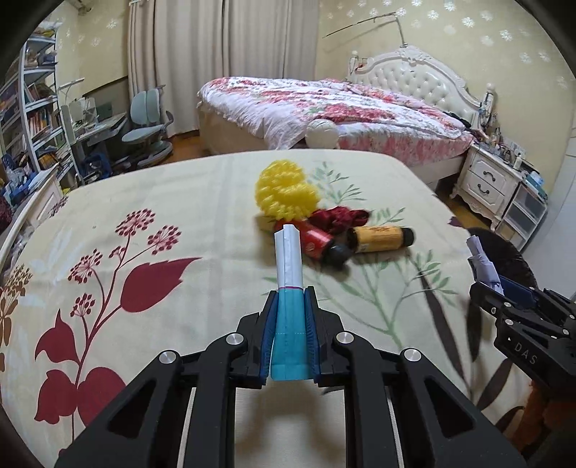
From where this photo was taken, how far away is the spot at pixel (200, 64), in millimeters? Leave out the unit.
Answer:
1819
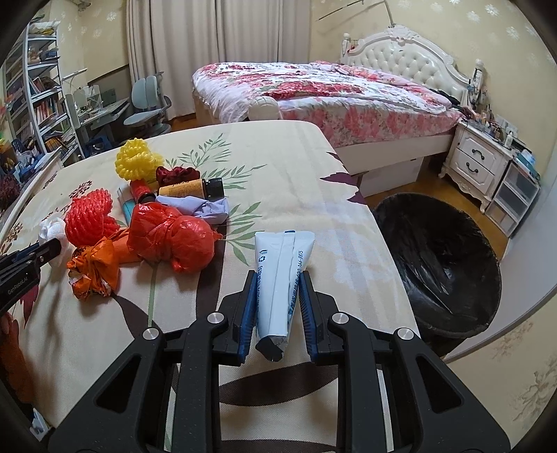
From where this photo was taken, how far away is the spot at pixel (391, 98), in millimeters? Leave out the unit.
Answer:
830
